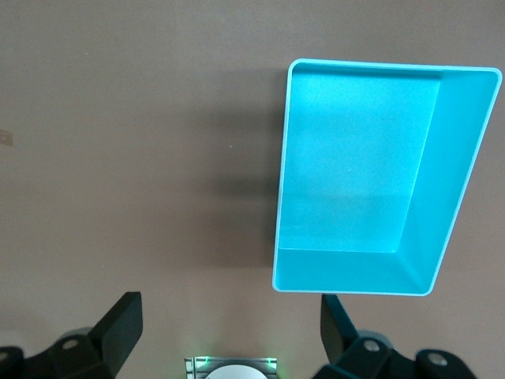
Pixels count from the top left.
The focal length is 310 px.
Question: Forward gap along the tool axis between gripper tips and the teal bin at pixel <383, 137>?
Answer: ~0.313m

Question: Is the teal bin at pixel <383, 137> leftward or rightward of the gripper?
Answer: right

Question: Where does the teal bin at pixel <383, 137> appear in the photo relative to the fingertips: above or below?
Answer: above

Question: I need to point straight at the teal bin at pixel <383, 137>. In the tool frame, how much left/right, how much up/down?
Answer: 0.210m right; 0.105m up

